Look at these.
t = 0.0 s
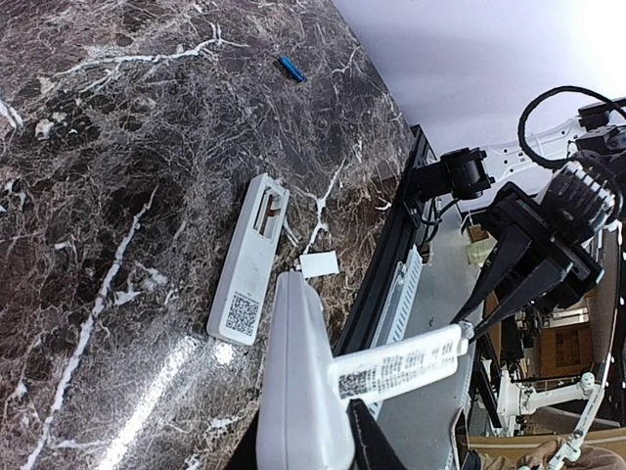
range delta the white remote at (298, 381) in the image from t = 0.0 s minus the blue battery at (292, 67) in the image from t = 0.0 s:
-31.7 cm.
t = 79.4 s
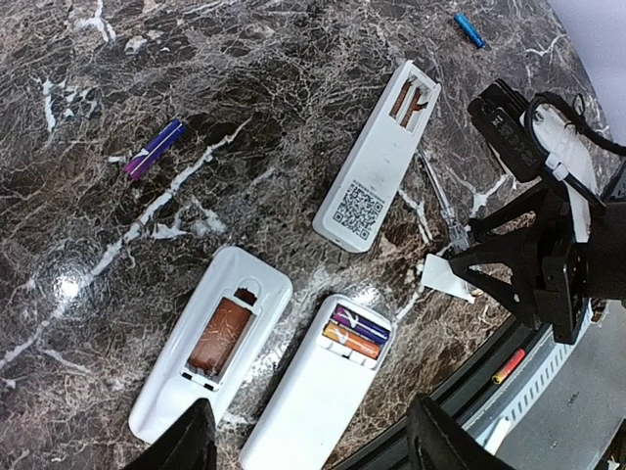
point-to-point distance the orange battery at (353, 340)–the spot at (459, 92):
22.9 cm.
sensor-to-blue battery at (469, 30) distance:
26.5 cm.
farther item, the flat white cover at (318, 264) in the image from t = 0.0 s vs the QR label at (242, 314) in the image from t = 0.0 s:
The flat white cover.
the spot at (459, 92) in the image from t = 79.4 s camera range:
26.1 cm.
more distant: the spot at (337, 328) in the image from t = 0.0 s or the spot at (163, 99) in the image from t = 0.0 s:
The spot at (337, 328) in the image from t = 0.0 s.
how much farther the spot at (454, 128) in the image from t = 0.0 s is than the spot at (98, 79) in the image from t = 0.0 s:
51.4 cm.
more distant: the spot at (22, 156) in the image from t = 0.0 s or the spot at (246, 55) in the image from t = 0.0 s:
The spot at (246, 55) in the image from t = 0.0 s.
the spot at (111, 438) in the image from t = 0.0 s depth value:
16.7 cm.
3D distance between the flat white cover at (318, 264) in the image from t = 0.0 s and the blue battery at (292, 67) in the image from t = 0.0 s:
24.7 cm.
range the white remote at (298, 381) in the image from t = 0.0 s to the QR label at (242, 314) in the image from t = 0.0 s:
18.4 cm.
